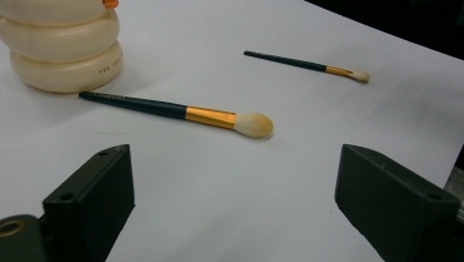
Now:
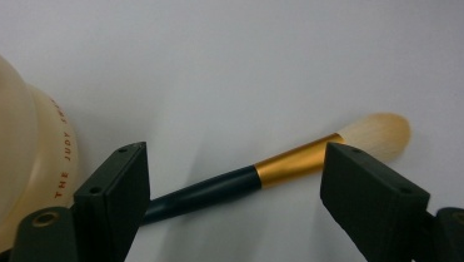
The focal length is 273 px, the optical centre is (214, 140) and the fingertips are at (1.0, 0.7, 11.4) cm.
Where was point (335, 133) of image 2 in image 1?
[234, 112]
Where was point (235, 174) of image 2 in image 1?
[169, 104]
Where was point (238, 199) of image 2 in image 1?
[165, 119]
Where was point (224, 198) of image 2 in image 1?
[154, 112]
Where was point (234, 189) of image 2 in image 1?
[166, 108]
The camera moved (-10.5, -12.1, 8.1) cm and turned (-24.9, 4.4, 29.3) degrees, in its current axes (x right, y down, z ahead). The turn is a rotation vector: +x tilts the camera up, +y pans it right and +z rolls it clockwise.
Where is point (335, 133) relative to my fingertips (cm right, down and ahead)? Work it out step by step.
In image 1: (234, 112)
Lens distortion: small
With the camera's turn undone = (234, 112) rotated by (24.9, -4.4, -29.3) degrees = (163, -19)
Parallax in x = 163 - 335 = -172 px
Pixels from centre = 163 - 214 = -51 px
Depth = (focal length × move right - pixels from centre × move ahead) / parallax = (273 × (-10.5) - (-51) × 8.1) / (-172) = (-2866.5 - (-413.1)) / (-172) = -2453.4 / (-172) = 14.3 cm
Right of the camera = (x - centre x) × depth / focal length = (335 - 214) × 14.3 / 273 = 6.3 cm
Down from the camera = (y - centre y) × depth / focal length = (133 - 140) × 14.3 / 273 = -0.4 cm
Offset = (right, down, depth) - fingertips = (6.3, -0.4, 14.3) - (1.0, 0.7, 11.4) = (5.3, -1.1, 2.9) cm
Between the fingers? no
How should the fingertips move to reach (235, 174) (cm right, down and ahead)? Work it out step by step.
In image 1: (169, 104)
Lens distortion: small
With the camera's turn undone = (169, 104) rotated by (24.9, -4.4, -29.3) degrees = (92, 11)
Parallax in y = 11 - 174 = -163 px
Pixels from centre = 11 - 140 = -129 px
Depth = (focal length × move down - pixels from centre × move ahead) / parallax = (273 × (-12.1) - (-129) × 8.1) / (-163) = (-3303.3 - (-1044.9)) / (-163) = -2258.4 / (-163) = 13.9 cm
Right of the camera = (x - centre x) × depth / focal length = (235 - 214) × 13.9 / 273 = 1.1 cm
Down from the camera = (y - centre y) × depth / focal length = (174 - 140) × 13.9 / 273 = 1.7 cm
Offset = (right, down, depth) - fingertips = (1.1, 1.7, 13.9) - (1.0, 0.7, 11.4) = (0.1, 1.0, 2.5) cm
Between the fingers? no
